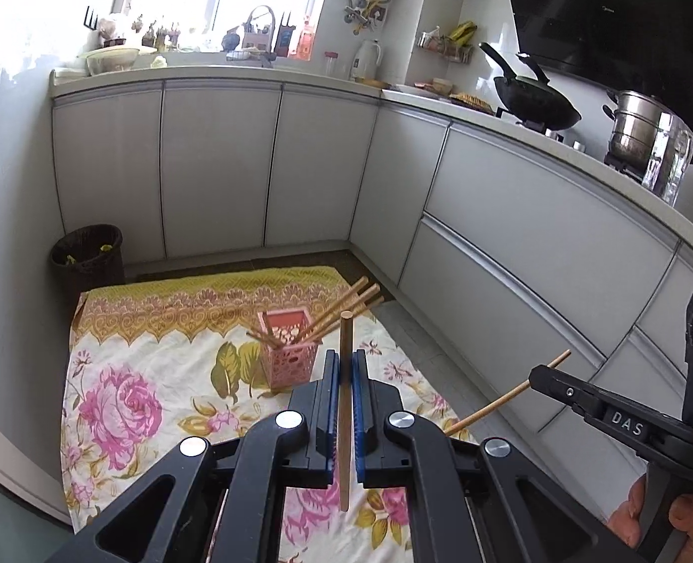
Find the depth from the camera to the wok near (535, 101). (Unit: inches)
27.7

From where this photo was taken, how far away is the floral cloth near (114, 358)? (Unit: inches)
15.8

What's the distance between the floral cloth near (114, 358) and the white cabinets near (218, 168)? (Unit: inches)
29.8

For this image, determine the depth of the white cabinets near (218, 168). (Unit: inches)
37.4

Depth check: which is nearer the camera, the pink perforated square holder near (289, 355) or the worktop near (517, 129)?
pink perforated square holder

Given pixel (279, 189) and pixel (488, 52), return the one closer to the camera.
pixel (488, 52)

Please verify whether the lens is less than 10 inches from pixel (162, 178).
No.

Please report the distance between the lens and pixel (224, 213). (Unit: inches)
41.9

